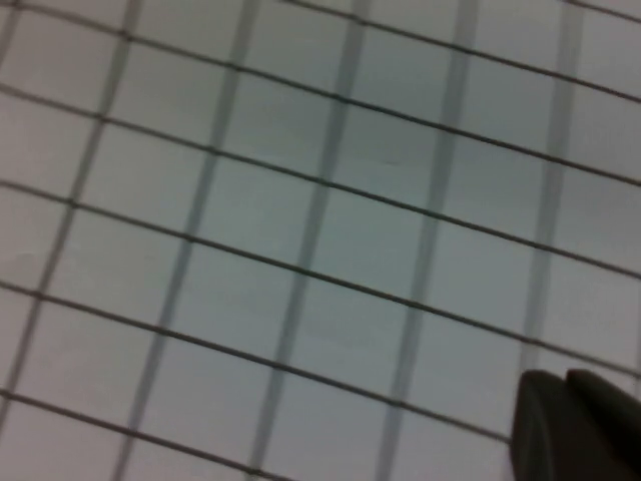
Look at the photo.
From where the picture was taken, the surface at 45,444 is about 24 cm away.
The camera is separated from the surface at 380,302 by 27 cm.
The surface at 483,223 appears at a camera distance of 28 cm.
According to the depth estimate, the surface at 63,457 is 24 cm from the camera.
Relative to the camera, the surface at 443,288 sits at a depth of 27 cm.
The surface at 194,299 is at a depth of 26 cm.
